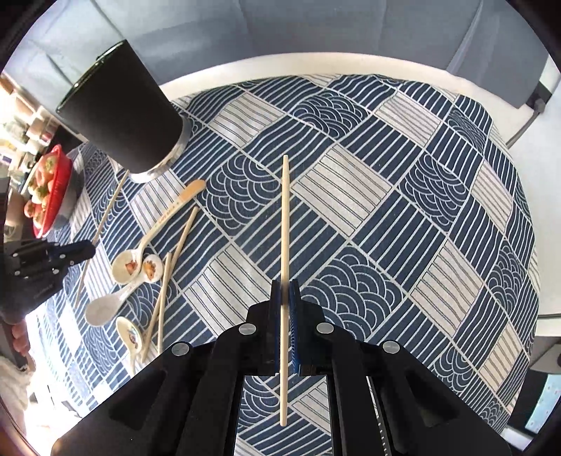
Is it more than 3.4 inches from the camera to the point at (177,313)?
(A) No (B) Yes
(B) Yes
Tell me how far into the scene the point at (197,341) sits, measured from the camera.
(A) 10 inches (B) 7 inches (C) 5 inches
(B) 7 inches
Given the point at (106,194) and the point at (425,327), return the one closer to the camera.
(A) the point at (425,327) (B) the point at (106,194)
(A) the point at (425,327)
